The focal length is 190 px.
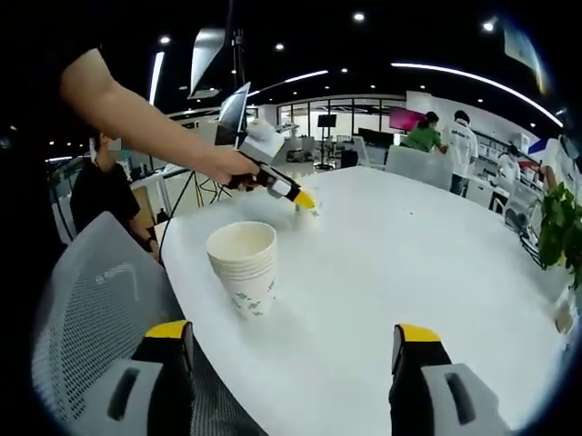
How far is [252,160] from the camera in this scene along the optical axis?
1.055 ft

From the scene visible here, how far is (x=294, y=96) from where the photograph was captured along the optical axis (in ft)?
15.642

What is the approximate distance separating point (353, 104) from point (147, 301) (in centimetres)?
614.5

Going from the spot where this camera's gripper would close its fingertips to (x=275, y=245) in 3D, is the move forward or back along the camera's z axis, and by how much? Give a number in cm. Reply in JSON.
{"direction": "forward", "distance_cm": 6.0}

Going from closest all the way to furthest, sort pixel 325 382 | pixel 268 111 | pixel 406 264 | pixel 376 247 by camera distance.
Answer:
pixel 325 382
pixel 406 264
pixel 376 247
pixel 268 111

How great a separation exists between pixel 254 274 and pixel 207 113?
6472mm

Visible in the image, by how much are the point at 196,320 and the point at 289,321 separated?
12.6 centimetres

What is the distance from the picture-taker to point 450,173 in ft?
2.457

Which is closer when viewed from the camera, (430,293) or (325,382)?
(325,382)

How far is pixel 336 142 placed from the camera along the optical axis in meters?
4.805

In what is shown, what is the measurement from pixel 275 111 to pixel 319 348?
20.682 ft

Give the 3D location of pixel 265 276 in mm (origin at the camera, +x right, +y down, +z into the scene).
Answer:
(-26, 42, 185)

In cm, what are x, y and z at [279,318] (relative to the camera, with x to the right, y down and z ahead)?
(-1.6, 10.9, 22.9)

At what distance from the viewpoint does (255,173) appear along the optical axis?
330 millimetres

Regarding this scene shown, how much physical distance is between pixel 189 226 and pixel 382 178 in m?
0.899

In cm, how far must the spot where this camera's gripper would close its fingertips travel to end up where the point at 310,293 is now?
14.2

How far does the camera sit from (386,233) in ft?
1.336

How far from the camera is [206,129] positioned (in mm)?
4673

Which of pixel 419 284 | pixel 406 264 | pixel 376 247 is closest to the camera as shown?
pixel 419 284

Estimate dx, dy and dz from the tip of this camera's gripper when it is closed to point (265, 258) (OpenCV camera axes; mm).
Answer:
(-36, -33, 46)

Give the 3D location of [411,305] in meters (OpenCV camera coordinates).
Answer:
(0.176, 0.106, 0.228)

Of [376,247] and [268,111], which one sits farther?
[268,111]

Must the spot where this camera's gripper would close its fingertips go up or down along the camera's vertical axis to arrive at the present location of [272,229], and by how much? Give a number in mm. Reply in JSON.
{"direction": "up", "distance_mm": 60}

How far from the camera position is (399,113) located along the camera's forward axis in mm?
2095

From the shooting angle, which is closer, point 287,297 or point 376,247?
point 287,297

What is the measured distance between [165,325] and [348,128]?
598.7cm

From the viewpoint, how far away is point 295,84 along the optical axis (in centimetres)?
435.2
